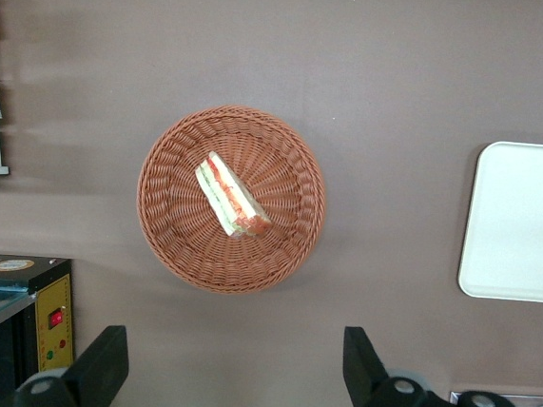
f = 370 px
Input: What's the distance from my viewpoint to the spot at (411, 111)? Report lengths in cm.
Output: Roughly 60.3 cm.
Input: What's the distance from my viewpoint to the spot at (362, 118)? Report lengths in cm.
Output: Roughly 60.5 cm.
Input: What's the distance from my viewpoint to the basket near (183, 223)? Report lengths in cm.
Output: Roughly 61.8 cm.
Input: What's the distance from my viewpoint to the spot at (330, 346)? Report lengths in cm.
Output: Roughly 65.7 cm.
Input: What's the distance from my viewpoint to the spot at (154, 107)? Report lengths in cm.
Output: Roughly 60.6 cm.
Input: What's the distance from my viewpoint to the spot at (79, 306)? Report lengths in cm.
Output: Roughly 65.3 cm.
